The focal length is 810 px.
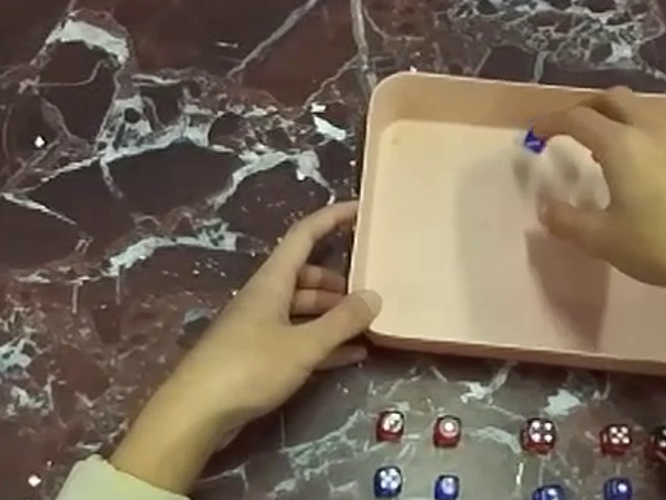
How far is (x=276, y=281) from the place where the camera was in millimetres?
448

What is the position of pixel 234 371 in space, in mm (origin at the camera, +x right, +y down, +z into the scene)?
(-49, 61, 399)

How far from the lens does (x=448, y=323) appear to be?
50.9cm

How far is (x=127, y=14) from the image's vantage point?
0.625 meters

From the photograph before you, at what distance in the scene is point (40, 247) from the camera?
53.9 cm

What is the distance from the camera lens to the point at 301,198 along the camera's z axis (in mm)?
554

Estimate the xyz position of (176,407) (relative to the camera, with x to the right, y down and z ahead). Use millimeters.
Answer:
(-75, 76, 385)

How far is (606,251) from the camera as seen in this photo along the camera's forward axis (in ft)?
1.421

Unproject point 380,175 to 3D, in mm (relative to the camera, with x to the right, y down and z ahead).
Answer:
(33, -49, 557)

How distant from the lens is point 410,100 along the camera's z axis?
0.571m

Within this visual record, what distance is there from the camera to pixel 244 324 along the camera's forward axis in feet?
1.376

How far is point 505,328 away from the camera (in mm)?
505
